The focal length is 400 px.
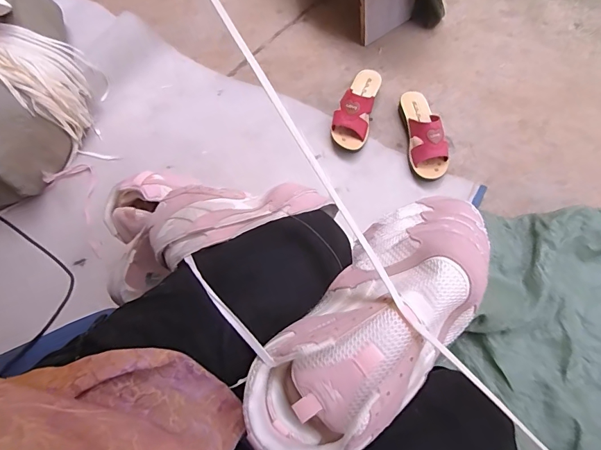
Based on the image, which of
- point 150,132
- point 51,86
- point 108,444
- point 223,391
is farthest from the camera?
point 150,132

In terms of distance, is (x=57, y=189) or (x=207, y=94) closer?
(x=57, y=189)

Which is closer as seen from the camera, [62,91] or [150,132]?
[62,91]

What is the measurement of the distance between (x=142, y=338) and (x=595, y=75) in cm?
118.0

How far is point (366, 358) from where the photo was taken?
0.321 meters

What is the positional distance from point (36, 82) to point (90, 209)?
10.79 inches

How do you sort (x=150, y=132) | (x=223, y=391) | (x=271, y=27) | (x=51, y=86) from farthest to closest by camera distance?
(x=271, y=27)
(x=150, y=132)
(x=51, y=86)
(x=223, y=391)

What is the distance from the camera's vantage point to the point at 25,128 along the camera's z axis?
0.788 meters

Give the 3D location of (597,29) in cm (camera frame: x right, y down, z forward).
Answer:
(79.5, -52.6, 105.4)

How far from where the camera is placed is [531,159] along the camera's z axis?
0.907 m

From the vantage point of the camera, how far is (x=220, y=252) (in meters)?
0.392

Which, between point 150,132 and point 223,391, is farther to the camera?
point 150,132

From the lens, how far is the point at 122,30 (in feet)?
3.180

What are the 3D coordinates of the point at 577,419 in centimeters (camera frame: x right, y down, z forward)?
(47.5, 33.2, 69.7)

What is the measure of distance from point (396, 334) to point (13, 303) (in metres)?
0.897

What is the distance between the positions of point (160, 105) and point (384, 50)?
58.6 cm

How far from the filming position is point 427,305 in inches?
13.05

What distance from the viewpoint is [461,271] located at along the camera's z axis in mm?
335

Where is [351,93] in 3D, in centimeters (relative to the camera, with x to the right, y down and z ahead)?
(11.3, -29.2, 87.0)

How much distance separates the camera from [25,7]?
95.9 cm

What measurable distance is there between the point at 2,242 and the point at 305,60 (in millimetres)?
823

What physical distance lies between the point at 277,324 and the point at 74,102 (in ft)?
2.552

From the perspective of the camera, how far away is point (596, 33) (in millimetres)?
1047
